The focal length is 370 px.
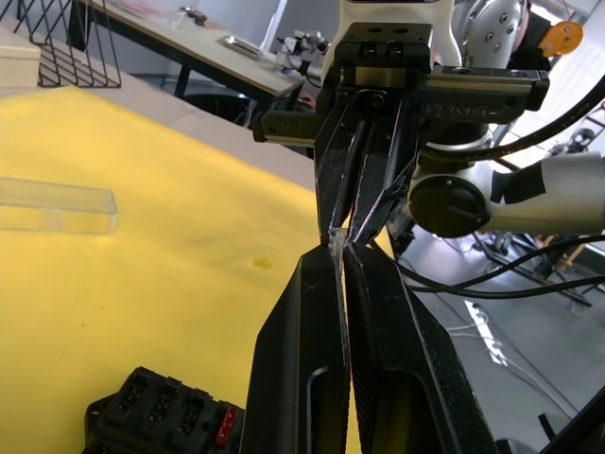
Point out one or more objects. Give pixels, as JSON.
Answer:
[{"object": "clear rectangular cover", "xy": [56, 205]}]

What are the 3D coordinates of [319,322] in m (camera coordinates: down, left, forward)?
(0.016, -0.003, 0.064)

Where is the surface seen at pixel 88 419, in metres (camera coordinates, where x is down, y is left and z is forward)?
(0.094, 0.104, 0.179)

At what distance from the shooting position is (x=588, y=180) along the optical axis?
296mm

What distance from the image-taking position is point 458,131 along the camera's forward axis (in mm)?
270

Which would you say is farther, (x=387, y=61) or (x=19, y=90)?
(x=19, y=90)

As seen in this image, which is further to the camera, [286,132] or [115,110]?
[115,110]

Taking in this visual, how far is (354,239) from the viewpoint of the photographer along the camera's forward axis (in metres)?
0.104

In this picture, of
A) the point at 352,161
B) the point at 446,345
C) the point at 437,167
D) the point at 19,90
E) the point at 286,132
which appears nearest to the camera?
the point at 446,345

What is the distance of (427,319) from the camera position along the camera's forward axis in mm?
67

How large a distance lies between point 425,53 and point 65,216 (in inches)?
11.09

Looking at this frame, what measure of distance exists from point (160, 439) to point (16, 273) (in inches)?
6.25

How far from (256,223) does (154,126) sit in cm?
23.9

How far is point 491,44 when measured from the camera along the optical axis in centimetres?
23.8

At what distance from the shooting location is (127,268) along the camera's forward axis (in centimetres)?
28.2

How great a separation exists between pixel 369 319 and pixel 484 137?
260mm

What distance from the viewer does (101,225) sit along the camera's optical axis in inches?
11.92

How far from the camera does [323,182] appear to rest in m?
0.120
